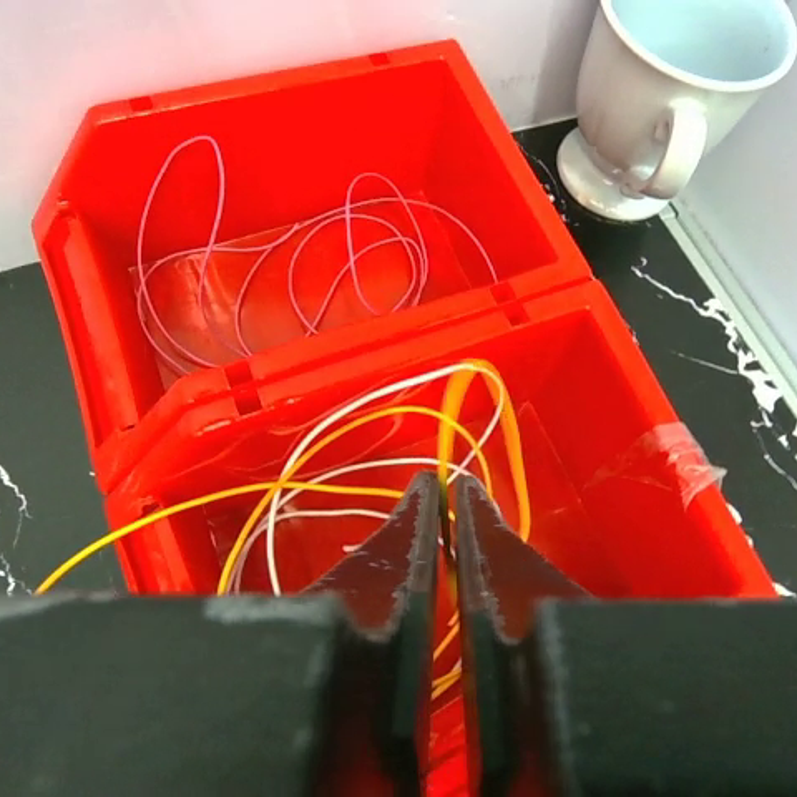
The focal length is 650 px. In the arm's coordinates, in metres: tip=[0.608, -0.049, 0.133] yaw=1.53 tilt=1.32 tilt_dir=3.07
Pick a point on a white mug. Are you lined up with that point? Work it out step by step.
White mug: pixel (671, 75)
Where the gripper would land, going straight down: (411, 584)
Gap right in the image ≈ 0.088 m
Gap up in the image ≈ 0.173 m
Image right, in the arm's axes = (cos(yaw), sin(yaw)) = (cos(1.53), sin(1.53)) = (0.041, 0.999)
Image up, in the arm's axes = (-sin(yaw), cos(yaw)) = (-0.999, 0.041)
Move = gap right · image right + gap up · image up = 0.088 · (0.041, 0.999) + 0.173 · (-0.999, 0.041) = (-0.169, 0.095) m
Goal = tip + move = (0.608, -0.049) + (-0.169, 0.095) = (0.439, 0.046) m
Distance to move = √((-0.169)² + 0.095²) = 0.194 m
Lined up (within 0.02 m)? 0.194 ≥ 0.02, so no
